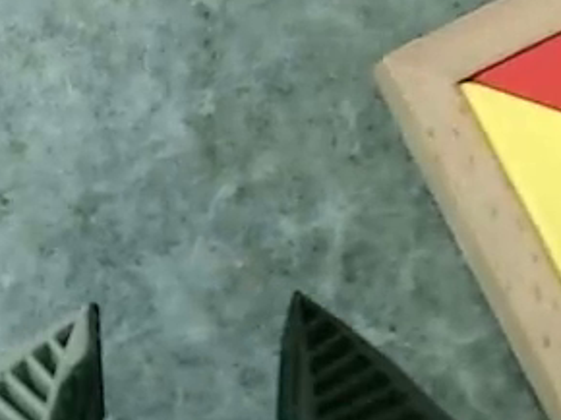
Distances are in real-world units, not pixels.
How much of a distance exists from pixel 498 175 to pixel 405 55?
0.086 ft

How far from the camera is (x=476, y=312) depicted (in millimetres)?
159

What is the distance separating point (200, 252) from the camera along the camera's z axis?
0.155 meters

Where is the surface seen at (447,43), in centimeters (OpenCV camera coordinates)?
(2.9, -2.9, 15.7)

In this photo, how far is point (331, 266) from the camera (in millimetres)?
157

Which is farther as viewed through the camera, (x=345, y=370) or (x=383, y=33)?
(x=383, y=33)

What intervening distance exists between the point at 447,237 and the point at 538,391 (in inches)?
1.21

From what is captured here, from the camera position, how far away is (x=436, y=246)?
6.29 inches

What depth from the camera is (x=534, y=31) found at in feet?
0.518

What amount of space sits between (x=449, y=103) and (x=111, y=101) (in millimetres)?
60

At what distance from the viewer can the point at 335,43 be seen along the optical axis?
163 millimetres

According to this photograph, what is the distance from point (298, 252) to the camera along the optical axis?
15.7cm

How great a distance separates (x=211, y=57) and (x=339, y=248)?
0.138 ft

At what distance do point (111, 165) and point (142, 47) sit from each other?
0.023 m

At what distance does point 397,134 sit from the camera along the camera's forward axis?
0.531ft

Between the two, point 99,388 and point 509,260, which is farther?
point 509,260

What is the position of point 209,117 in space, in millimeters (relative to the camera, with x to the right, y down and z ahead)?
(-13, -17, 159)

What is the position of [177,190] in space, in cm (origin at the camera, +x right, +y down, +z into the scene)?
(-1.9, -0.3, 15.6)

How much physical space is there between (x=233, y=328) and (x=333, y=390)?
0.046m

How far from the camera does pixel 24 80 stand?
15.7 cm

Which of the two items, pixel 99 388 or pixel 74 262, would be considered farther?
pixel 74 262
